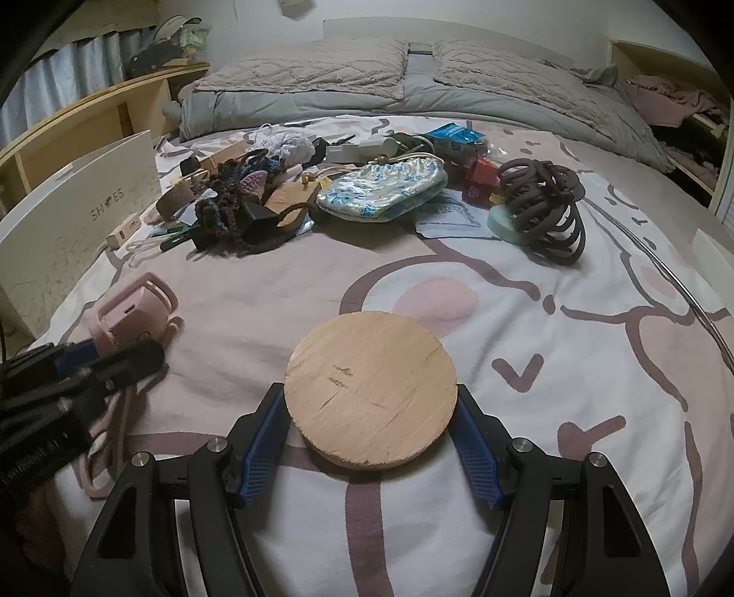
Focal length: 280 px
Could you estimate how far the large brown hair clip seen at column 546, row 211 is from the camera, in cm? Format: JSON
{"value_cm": 15.6}
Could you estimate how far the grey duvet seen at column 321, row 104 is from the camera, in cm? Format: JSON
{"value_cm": 63.3}
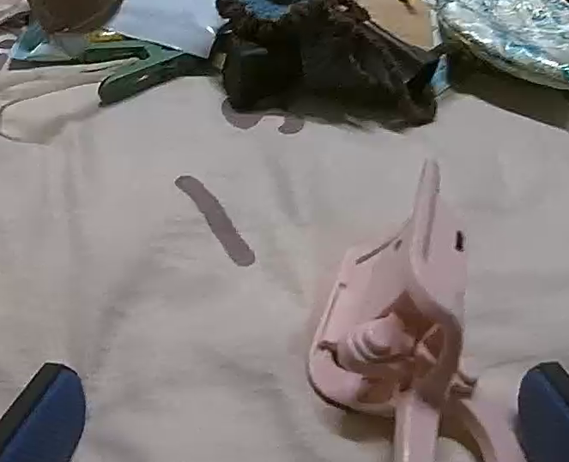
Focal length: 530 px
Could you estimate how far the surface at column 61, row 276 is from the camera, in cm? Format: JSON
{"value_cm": 12.3}
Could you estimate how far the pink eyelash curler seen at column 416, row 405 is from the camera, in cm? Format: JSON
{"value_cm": 10.3}
